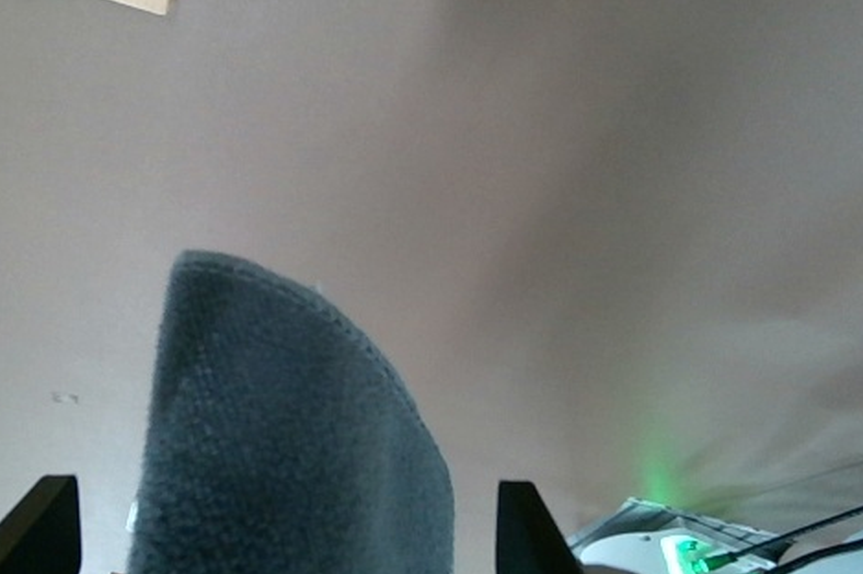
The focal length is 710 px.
Q1. How far am I from the cloth at pixel (293,543), measured at the fingertips? Tell me briefly.
A1. Something like 3.1 centimeters.

